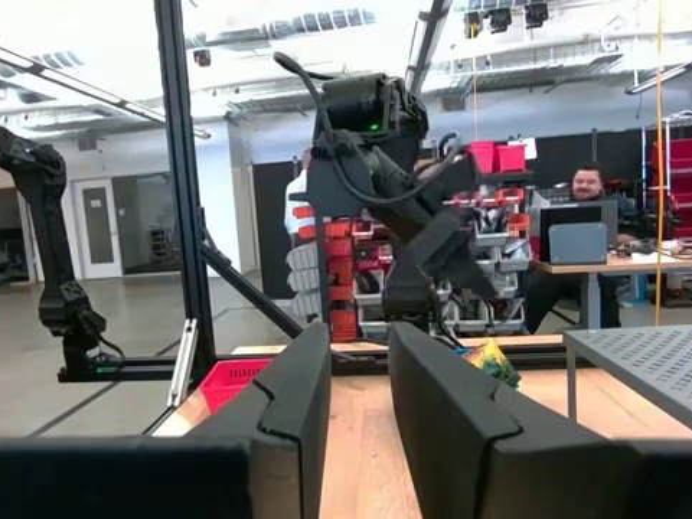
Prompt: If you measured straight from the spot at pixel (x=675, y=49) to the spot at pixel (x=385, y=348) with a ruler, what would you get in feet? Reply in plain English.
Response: That's roughly 13.9ft.

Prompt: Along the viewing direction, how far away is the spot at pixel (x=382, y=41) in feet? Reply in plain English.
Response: Approximately 12.5ft.

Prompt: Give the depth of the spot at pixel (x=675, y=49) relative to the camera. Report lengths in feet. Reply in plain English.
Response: About 12.4ft from the camera.

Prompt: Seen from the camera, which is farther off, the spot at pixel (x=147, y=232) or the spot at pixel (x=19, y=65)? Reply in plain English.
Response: The spot at pixel (x=147, y=232) is the farther one.

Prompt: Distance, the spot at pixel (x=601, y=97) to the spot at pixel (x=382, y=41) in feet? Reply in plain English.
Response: Somewhere around 7.0ft.

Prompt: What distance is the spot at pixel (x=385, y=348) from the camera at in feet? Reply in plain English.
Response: Depth: 2.8ft.

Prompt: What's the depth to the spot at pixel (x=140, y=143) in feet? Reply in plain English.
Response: Around 15.4ft.

